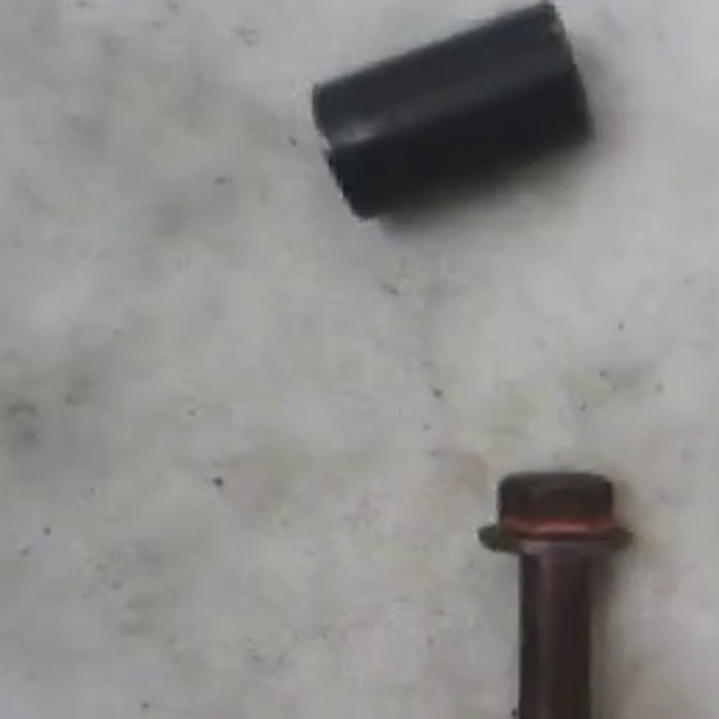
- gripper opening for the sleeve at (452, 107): 1.8 centimeters
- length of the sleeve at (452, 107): 3.4 centimeters
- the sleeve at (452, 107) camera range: 17.2 centimeters
